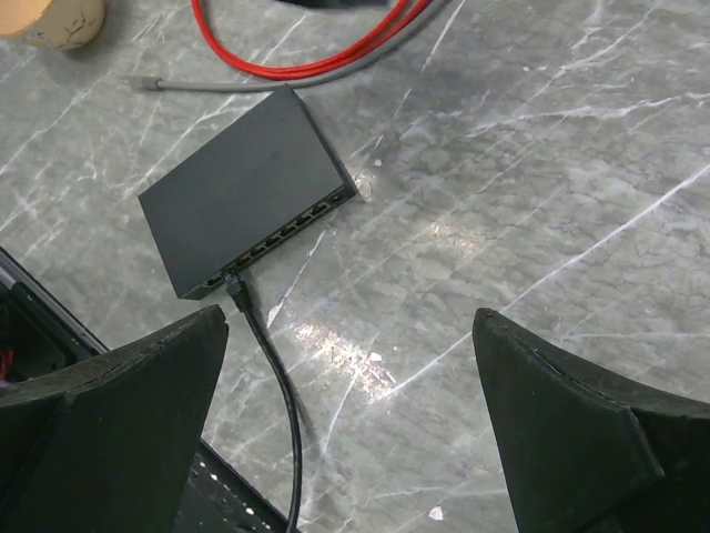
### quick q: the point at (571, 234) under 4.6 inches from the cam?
no

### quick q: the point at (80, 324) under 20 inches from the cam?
yes

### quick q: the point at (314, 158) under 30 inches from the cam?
yes

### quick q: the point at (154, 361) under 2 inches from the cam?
no

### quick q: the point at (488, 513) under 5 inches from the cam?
no

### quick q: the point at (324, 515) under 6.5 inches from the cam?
no

